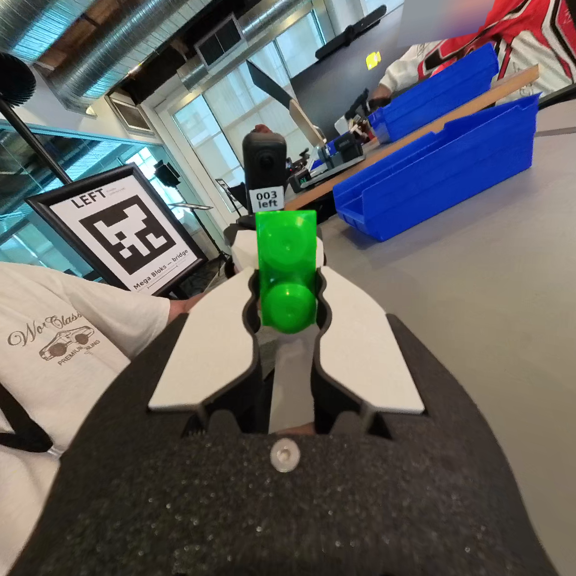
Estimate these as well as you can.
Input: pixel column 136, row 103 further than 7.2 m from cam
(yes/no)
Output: no
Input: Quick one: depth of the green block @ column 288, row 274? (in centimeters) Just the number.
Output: 11.3
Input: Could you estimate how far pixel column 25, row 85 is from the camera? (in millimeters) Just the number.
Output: 1204
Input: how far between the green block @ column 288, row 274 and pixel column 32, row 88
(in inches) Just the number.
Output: 79.0
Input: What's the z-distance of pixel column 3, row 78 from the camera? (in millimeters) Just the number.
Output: 1117
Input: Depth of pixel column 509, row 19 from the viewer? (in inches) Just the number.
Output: 33.2
